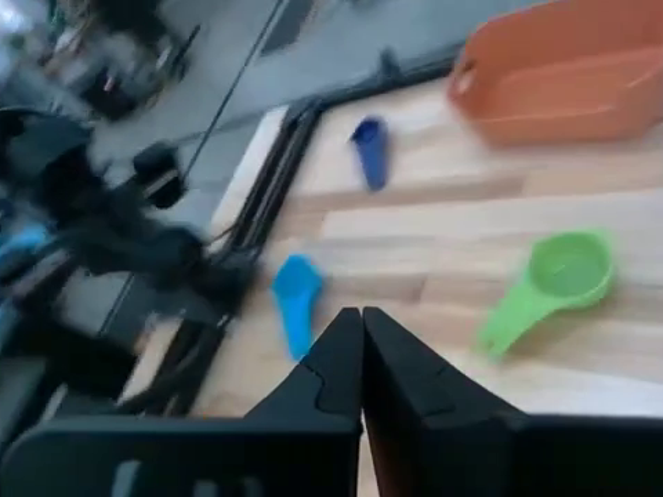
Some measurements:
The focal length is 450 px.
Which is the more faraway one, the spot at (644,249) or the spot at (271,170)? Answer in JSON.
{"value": "spot at (271,170)"}
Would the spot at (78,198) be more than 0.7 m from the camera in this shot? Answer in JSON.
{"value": false}
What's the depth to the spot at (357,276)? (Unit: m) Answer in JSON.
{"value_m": 0.554}
